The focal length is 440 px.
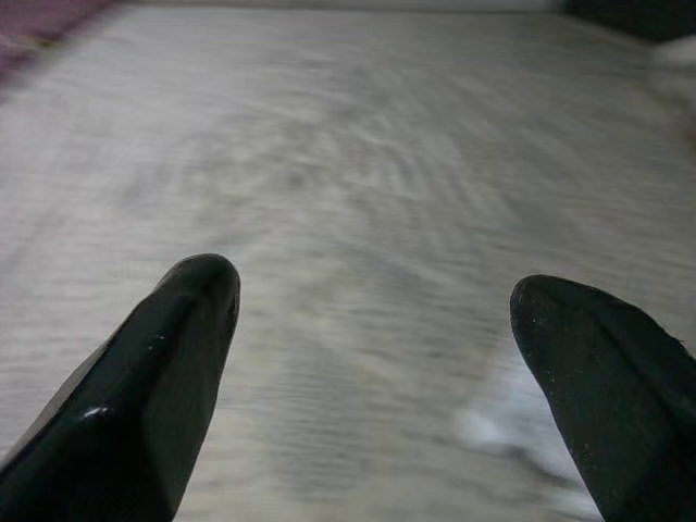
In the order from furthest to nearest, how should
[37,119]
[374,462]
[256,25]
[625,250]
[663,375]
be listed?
[256,25], [37,119], [625,250], [374,462], [663,375]

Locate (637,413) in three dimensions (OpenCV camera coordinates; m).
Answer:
(0.041, 0.022, 0.064)

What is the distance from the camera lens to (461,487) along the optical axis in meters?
0.213

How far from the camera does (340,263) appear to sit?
0.343 metres

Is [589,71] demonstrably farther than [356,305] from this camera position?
Yes

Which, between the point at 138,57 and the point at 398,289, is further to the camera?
the point at 138,57

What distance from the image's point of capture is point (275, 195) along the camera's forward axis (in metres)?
0.418

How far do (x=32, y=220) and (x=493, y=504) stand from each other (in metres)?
0.404

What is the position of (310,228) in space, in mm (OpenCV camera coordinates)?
(-34, -27, 377)

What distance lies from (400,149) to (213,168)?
20.5cm

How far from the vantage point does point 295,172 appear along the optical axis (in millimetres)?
453

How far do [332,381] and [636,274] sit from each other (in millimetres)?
255

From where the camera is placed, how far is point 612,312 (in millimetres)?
75

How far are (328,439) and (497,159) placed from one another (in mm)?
379

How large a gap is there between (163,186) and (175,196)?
2.4 cm

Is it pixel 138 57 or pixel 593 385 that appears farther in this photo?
pixel 138 57

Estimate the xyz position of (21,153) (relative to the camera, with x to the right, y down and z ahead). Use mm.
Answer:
(-348, -114, 467)

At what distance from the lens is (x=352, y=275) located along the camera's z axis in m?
0.331

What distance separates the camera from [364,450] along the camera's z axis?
0.744 feet

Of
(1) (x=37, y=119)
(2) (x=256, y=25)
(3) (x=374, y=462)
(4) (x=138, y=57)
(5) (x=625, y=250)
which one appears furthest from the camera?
(2) (x=256, y=25)

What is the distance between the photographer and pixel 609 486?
0.070m

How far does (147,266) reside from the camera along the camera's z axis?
33.2cm

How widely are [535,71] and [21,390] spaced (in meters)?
0.878
